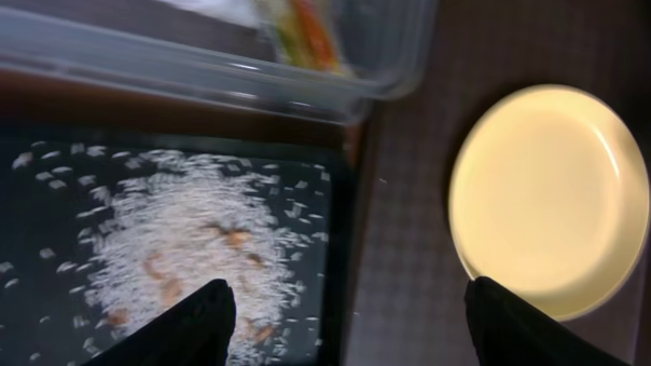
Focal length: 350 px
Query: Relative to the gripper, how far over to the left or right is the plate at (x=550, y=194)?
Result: Laterally, the plate at (x=550, y=194) lies away from the gripper tips by 6.9 inches right.
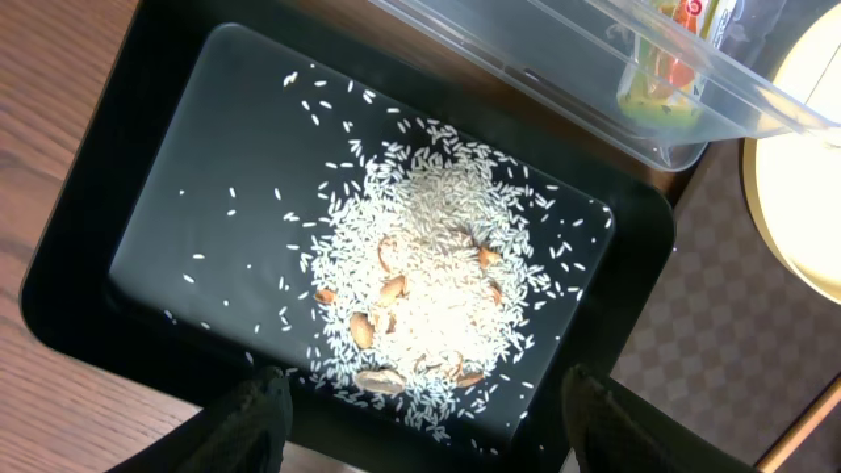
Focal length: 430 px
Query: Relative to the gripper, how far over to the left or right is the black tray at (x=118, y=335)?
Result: Laterally, the black tray at (x=118, y=335) lies away from the gripper tips by 6.2 inches left.
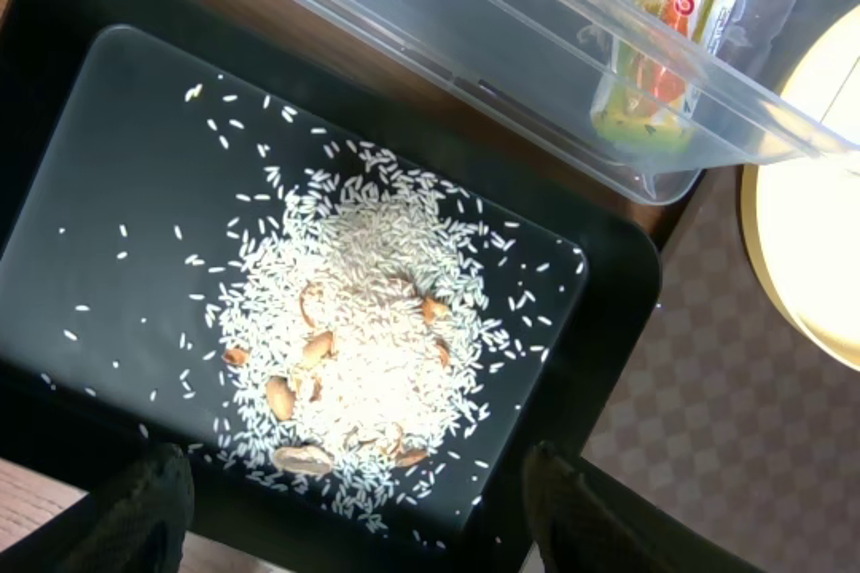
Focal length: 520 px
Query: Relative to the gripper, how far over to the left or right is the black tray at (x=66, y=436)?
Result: Laterally, the black tray at (x=66, y=436) lies away from the gripper tips by 4.9 inches left.
